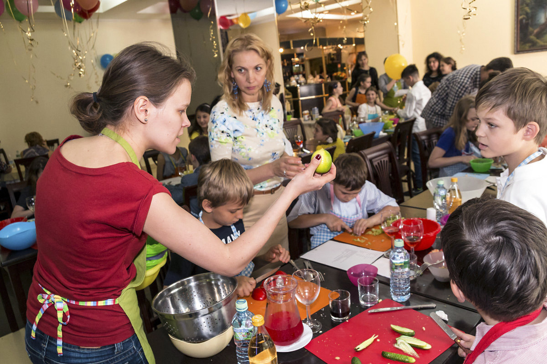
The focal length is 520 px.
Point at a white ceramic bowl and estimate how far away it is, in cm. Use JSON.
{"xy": [464, 185], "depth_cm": 268.5}
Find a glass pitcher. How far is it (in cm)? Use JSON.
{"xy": [282, 310], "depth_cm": 147.7}
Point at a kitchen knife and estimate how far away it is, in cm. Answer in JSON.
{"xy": [403, 308], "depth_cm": 161.1}
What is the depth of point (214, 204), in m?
2.10
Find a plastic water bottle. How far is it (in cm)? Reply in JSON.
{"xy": [399, 272], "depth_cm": 169.3}
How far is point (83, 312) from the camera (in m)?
1.39
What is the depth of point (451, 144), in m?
3.52
